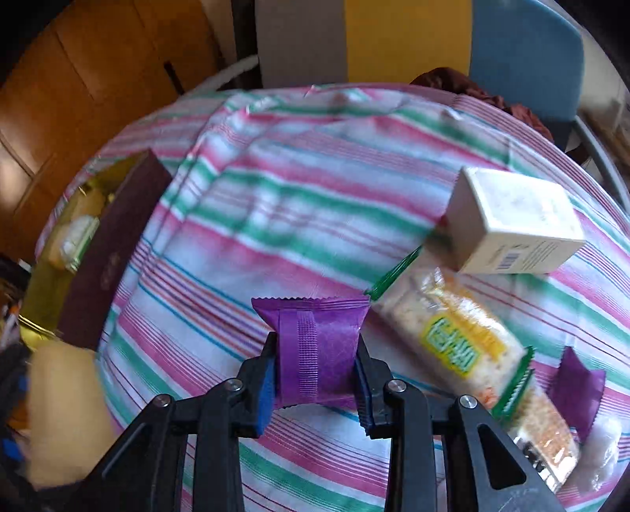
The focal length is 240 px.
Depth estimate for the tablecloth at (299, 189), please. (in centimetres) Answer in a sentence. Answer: The camera is separated from the tablecloth at (299, 189) by 19cm.
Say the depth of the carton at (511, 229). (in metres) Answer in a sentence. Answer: The distance between the lens and the carton at (511, 229) is 0.09m.
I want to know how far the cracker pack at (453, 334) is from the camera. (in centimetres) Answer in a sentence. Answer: The camera is separated from the cracker pack at (453, 334) by 11cm.
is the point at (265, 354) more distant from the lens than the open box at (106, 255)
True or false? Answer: false
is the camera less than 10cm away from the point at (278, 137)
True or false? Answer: false
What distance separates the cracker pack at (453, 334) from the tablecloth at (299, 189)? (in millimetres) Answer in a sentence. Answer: As the crow flies, the cracker pack at (453, 334) to the tablecloth at (299, 189) is 153mm.
